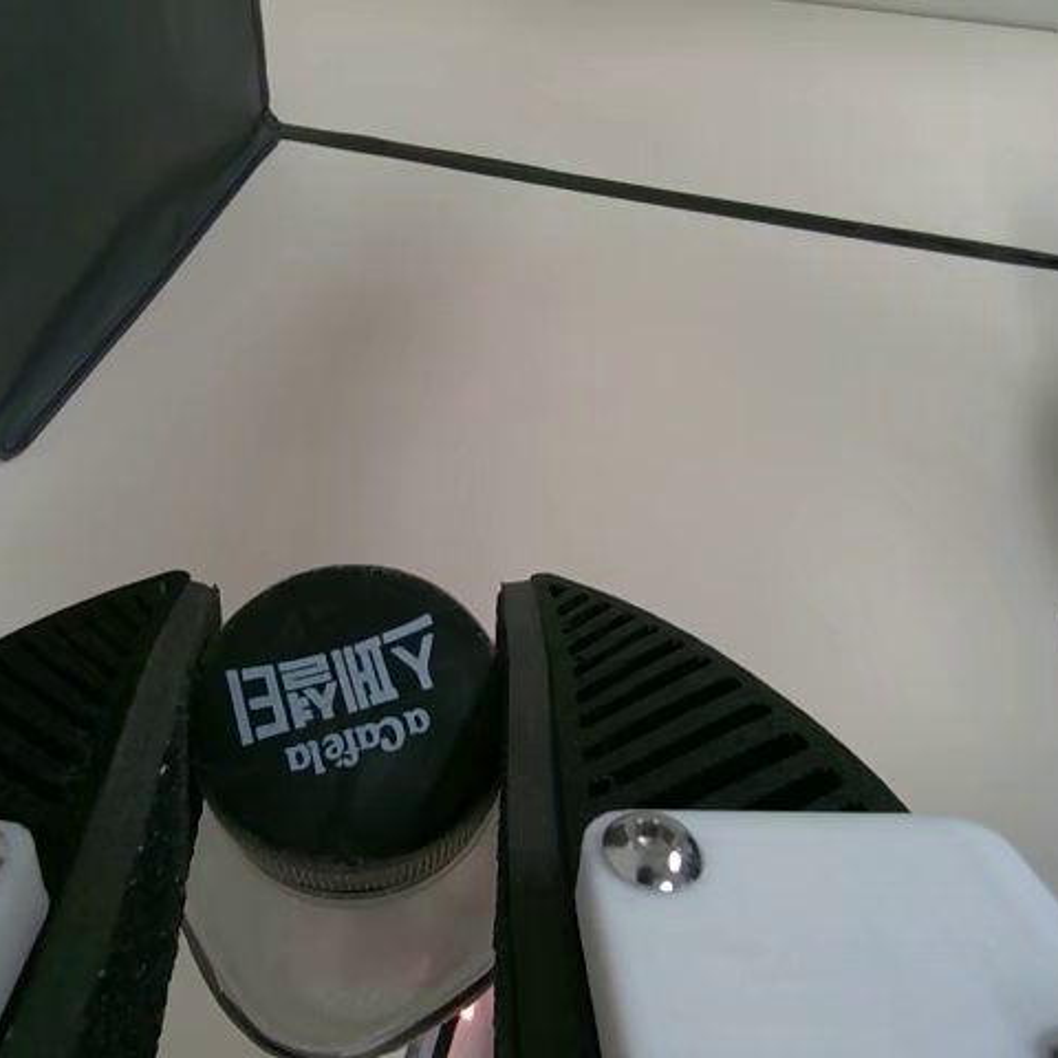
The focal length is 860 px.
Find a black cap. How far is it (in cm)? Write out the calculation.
Position in the image: (347, 721)
Endpoints: (347, 567), (347, 891)
Span in the image = 891 - 567 = 324 px
Physical span ≈ 4.0 cm
Depth = focal length × physical span / span in the image = 860 × 4.0 / 324 = 10.6 cm
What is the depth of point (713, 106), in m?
0.551
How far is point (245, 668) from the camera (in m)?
0.106
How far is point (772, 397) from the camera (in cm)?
39.0
